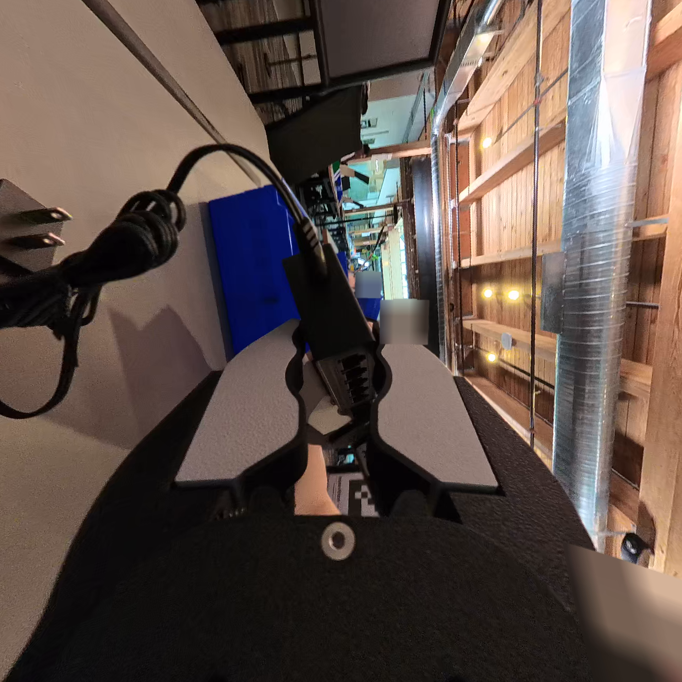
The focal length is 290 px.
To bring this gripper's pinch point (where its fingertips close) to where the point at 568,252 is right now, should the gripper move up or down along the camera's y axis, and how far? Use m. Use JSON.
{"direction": "up", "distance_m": 0.705}

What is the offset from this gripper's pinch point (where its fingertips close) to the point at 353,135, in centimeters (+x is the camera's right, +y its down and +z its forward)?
(5.4, -88.8, 110.3)

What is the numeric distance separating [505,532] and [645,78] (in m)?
4.012

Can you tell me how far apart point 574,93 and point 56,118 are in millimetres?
3172

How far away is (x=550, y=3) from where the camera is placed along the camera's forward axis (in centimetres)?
303.6

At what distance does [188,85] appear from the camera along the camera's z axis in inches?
13.80

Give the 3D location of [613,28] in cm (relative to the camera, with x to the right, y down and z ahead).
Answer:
(174.0, -199.4, 182.4)

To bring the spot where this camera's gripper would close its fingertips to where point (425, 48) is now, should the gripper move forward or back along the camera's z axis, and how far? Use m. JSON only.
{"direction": "forward", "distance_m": 0.581}

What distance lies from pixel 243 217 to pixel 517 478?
15.19 inches

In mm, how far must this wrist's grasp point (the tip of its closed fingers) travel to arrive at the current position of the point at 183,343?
213

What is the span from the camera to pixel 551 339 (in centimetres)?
375.9

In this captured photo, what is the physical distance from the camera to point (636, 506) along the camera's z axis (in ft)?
8.765

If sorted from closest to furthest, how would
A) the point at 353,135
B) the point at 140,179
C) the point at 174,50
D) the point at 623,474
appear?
the point at 140,179, the point at 174,50, the point at 353,135, the point at 623,474

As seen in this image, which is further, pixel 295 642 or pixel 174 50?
pixel 174 50

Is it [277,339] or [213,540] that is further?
[277,339]

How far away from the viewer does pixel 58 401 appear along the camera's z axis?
0.155 metres

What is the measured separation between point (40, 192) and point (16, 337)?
0.087 meters

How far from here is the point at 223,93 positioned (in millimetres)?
455

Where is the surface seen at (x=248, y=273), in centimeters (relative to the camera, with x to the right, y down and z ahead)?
(-12.1, -8.8, 37.4)

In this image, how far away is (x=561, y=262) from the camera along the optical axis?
2372 millimetres

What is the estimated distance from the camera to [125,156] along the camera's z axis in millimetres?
235

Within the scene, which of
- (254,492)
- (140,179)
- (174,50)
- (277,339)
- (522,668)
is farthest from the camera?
(174,50)

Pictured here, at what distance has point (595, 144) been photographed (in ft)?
6.465

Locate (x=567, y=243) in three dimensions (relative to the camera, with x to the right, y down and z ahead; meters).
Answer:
(1.815, -0.785, 2.296)

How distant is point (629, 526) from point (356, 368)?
4.097 metres

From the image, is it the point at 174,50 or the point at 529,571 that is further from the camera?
the point at 174,50

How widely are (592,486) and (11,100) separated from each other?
356.7 cm
